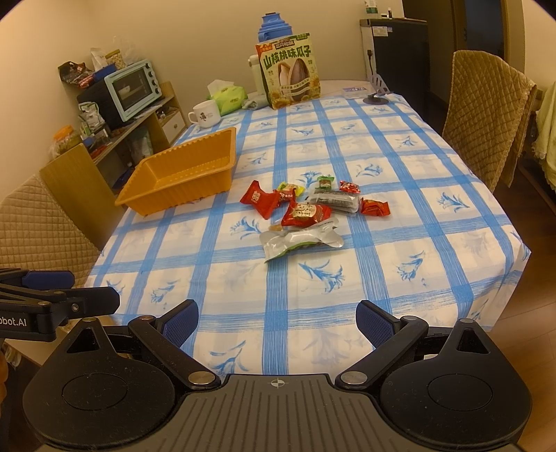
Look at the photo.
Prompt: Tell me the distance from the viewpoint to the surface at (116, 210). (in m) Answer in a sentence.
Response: From the lens, the surface at (116, 210) is about 1.015 m away.

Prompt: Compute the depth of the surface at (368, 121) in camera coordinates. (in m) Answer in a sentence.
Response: From the lens, the surface at (368, 121) is about 0.628 m away.

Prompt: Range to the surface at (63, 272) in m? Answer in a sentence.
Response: The camera is separated from the surface at (63, 272) by 0.194 m.

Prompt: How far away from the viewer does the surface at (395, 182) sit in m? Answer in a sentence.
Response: In this image, the depth of the surface at (395, 182) is roughly 0.432 m.

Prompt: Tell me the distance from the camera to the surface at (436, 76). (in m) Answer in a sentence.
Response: From where the picture was taken, the surface at (436, 76) is about 2.135 m away.

